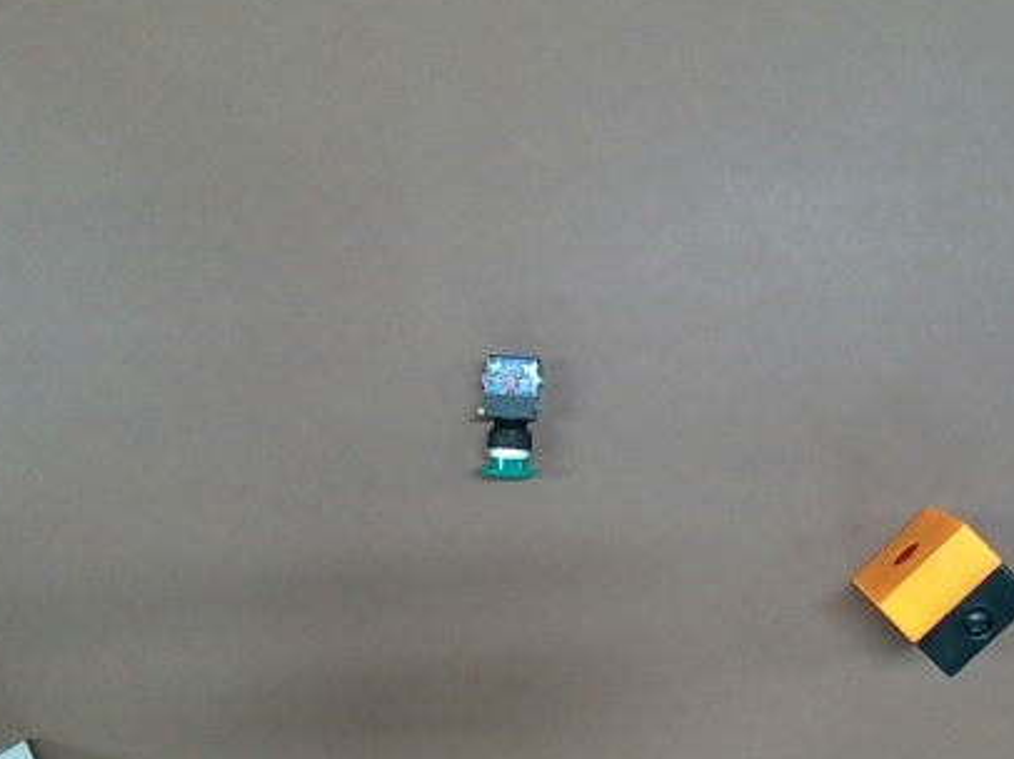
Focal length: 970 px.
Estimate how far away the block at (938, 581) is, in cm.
59.0
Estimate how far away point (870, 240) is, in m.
0.627
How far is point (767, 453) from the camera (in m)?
0.646
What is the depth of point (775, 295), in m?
0.633
